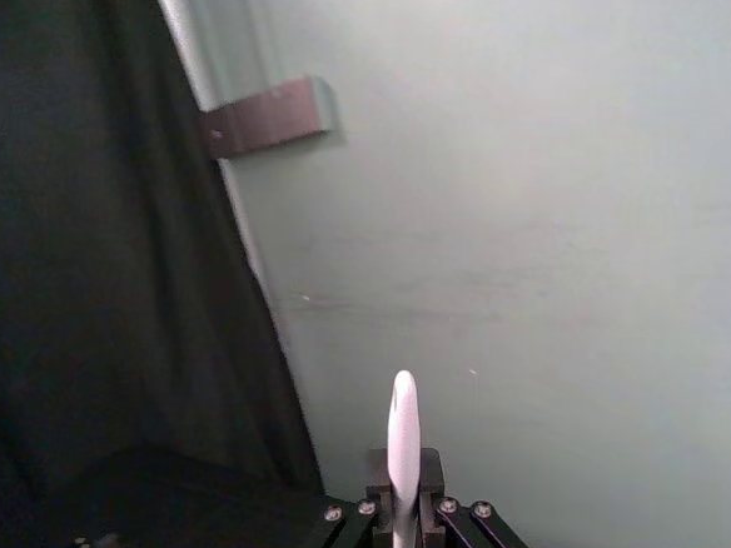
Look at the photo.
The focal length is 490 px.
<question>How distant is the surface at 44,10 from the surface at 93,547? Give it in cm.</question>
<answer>The distance is about 77.4 centimetres.</answer>
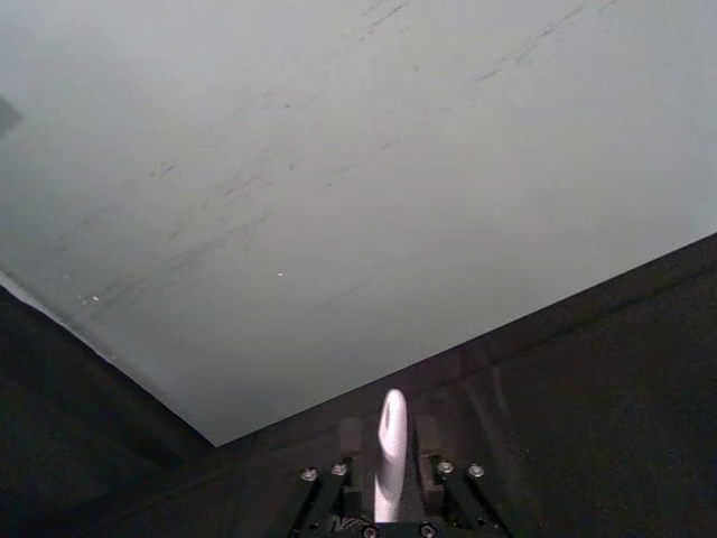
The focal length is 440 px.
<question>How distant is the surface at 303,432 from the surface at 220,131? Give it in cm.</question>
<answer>The distance is about 42.6 centimetres.</answer>
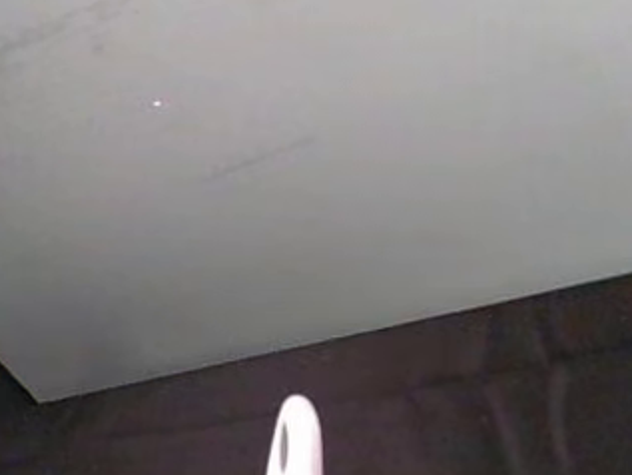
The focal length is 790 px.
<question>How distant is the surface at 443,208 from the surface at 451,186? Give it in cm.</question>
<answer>The distance is about 2.7 centimetres.</answer>
